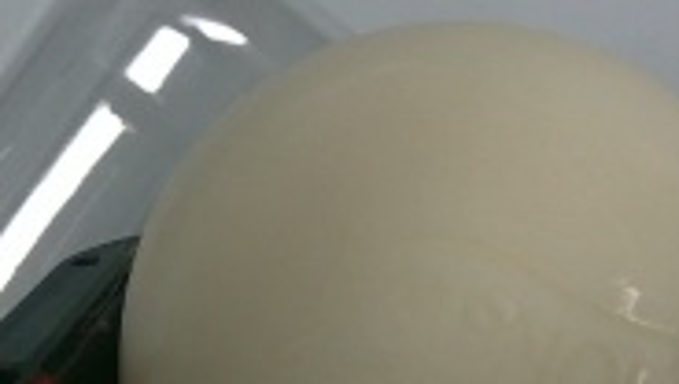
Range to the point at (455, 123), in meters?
Roughly 0.07 meters
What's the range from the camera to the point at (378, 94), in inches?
Roughly 3 inches
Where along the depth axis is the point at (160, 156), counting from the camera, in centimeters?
Roughly 15 centimeters
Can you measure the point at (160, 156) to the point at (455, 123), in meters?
Roughly 0.09 meters
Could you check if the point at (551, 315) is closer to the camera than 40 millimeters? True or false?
False
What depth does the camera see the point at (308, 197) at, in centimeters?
Roughly 7 centimeters
